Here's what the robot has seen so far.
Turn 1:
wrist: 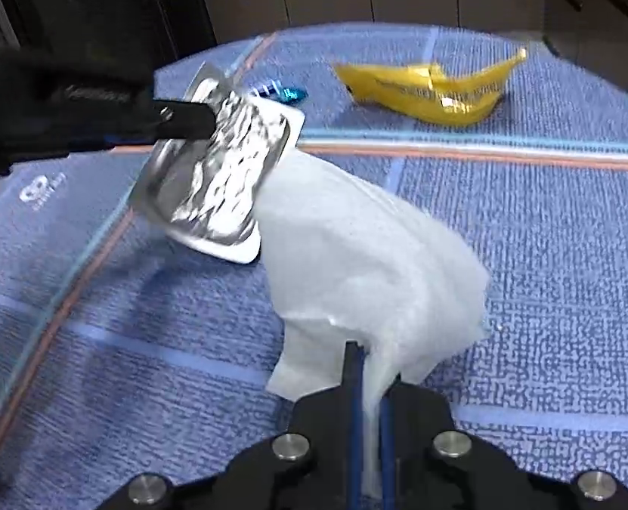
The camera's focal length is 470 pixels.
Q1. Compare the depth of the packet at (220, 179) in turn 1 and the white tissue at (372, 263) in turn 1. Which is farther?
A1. the packet

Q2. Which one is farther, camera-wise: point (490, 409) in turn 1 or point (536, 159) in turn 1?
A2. point (536, 159) in turn 1

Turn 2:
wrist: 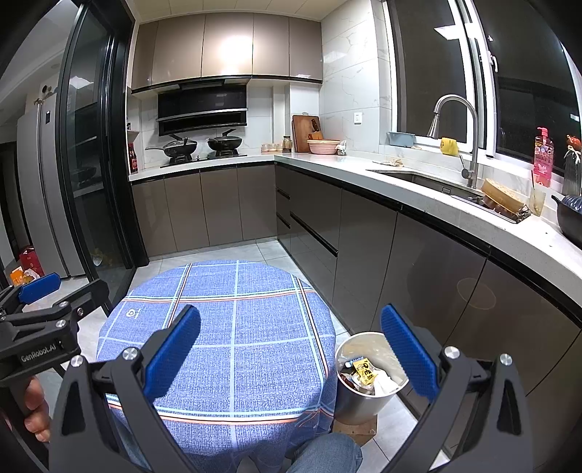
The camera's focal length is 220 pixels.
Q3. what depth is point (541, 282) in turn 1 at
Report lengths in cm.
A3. 18.4 centimeters

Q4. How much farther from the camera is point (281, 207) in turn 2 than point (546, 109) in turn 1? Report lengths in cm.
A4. 156.3 centimeters

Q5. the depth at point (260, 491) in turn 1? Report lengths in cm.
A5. 6.9 centimeters

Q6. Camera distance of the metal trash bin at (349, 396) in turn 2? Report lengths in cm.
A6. 39.3 centimeters

